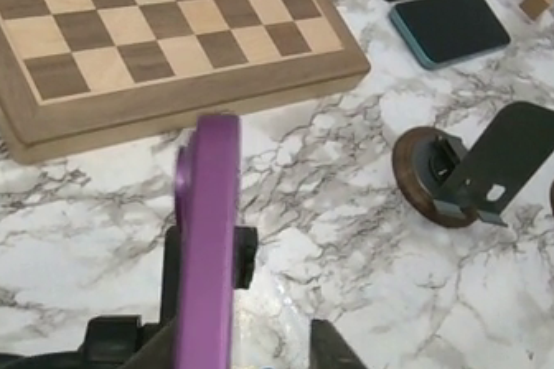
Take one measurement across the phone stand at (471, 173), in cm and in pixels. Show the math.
Real size ≈ 11.4 cm
Edges: (402, 192), (552, 153)
Size in pixels = √((552 - 402)² + (192 - 153)²) = 155 px
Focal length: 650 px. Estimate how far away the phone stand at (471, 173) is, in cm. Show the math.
Distance from the camera = focal length · real size / size in pixels = 650 · 11.4 / 155 = 47.8 cm
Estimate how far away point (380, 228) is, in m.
0.490
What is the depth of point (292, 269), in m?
0.440
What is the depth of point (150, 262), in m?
0.395
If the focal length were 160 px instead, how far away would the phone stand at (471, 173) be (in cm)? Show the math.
Distance from the camera = focal length · real size / size in pixels = 160 · 11.4 / 155 = 11.8 cm
